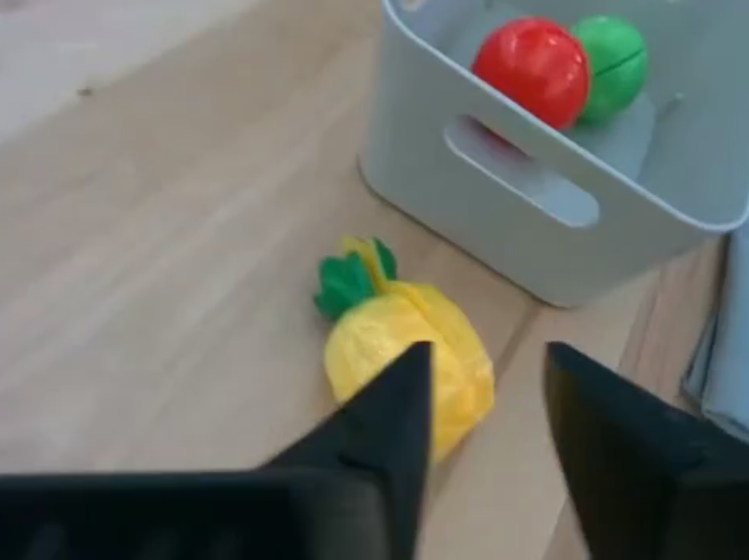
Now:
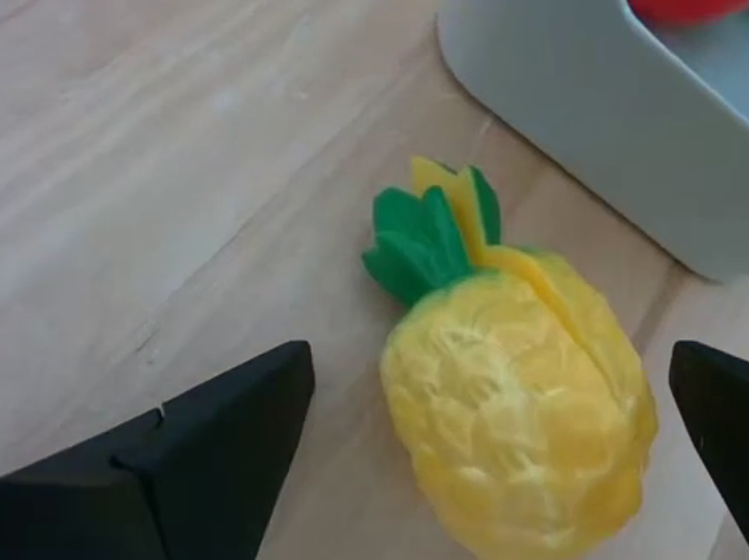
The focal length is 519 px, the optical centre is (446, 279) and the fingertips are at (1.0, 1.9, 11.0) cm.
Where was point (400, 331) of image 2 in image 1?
[334, 332]
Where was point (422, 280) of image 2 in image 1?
[348, 304]
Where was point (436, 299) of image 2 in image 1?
[353, 310]
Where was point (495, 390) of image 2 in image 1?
[385, 351]
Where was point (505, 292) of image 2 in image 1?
[392, 303]
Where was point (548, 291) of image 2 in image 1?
[416, 299]
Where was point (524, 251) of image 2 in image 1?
[408, 283]
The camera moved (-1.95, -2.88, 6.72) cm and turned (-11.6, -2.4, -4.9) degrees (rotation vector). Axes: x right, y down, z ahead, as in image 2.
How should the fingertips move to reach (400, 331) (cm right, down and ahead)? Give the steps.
Same point in image 1: (334, 332)
Lens distortion: small
Corrected for the turn = (334, 332) rotated by (11.6, 2.4, 4.9) degrees = (357, 218)
Shift in y = 218 − 331 = -113 px
Pixels from centre = 218 − 279 = -61 px
Depth = (focal length × move down − pixels from centre × move ahead) ÷ shift = (519 × (-2.88) − (-61) × 6.72) ÷ (-113) = (-1494.72 − (-409.92)) ÷ (-113) = -1084.8 ÷ (-113) = 9.6 cm
Right of the camera = (x − centre x) × depth ÷ focal length = (400 − 446) × 9.6 ÷ 519 = -0.9 cm
Down from the camera = (y − centre y) × depth ÷ focal length = (331 − 279) × 9.6 ÷ 519 = 1.0 cm
From the fingertips = (right, down, depth) − fingertips = (-0.9, 1.0, 9.6) − (1.0, 1.9, 11.0) = (-1.9, -0.9, -1.4) cm
If I closed now, would that point be between the fingertips? maybe
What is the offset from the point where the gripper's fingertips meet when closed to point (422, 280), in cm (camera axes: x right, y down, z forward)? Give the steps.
Same point in image 1: (348, 304)
Lens distortion: small
Corrected for the turn = (348, 304) rotated by (11.6, 2.4, 4.9) degrees = (372, 191)
Shift in y = 191 − 280 = -89 px
Pixels from centre = 191 − 279 = -88 px
Depth = (focal length × move down − pixels from centre × move ahead) ÷ shift = (519 × (-2.88) − (-88) × 6.72) ÷ (-89) = (-1494.72 − (-591.36)) ÷ (-89) = -903.36 ÷ (-89) = 10.2 cm
Right of the camera = (x − centre x) × depth ÷ focal length = (422 − 446) × 10.2 ÷ 519 = -0.5 cm
Down from the camera = (y − centre y) × depth ÷ focal length = (280 − 279) × 10.2 ÷ 519 = 0.0 cm
From the fingertips = (right, down, depth) − fingertips = (-0.5, 0.0, 10.2) − (1.0, 1.9, 11.0) = (-1.5, -1.9, -0.8) cm
If I closed now, would that point be between the fingertips? no
